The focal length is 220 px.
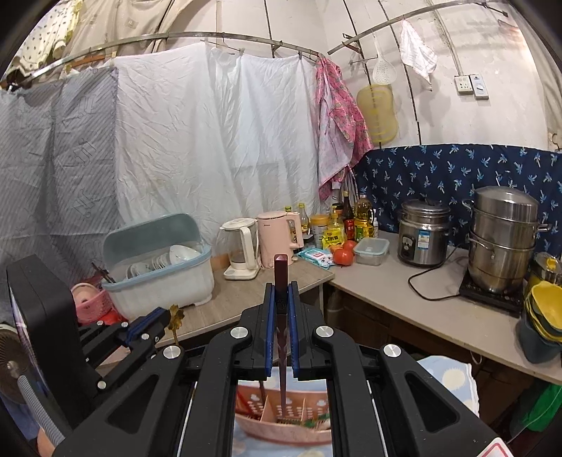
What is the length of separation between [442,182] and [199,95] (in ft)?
3.91

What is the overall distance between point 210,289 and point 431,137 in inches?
50.54

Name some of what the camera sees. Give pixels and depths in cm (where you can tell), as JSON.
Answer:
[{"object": "steamer pot", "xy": [502, 239]}, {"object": "pink utensil basket", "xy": [276, 414], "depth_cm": 31.4}, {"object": "dark red chopstick", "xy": [281, 278], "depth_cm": 11.1}]

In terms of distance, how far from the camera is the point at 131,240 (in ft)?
2.23

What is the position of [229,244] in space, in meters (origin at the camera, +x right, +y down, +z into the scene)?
(-0.242, 0.036, 0.976)

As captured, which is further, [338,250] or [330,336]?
[338,250]

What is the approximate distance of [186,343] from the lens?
1.957 feet

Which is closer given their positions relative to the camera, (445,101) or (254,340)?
(254,340)

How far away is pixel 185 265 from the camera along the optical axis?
2.060 ft

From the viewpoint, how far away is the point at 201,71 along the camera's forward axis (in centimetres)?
71.6

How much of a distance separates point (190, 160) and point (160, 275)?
48.9cm

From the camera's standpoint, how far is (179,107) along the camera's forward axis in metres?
0.72

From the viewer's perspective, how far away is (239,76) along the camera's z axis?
0.87 meters

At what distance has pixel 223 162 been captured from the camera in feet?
2.91

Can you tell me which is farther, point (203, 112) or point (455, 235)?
point (455, 235)

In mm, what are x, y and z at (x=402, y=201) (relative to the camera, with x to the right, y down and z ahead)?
(679, -197, 1100)

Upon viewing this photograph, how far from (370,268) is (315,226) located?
354 millimetres

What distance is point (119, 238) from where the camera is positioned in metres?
0.63
